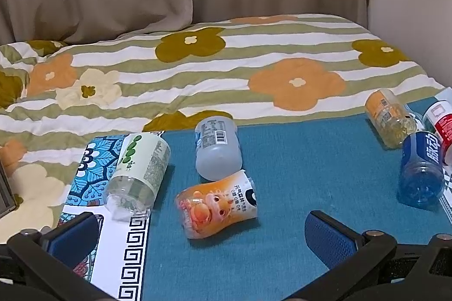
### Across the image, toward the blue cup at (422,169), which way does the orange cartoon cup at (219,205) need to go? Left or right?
right

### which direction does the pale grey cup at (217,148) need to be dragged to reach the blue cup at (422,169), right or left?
right

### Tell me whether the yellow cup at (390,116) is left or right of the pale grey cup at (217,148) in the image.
right

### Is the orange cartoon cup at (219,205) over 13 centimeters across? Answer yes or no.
no

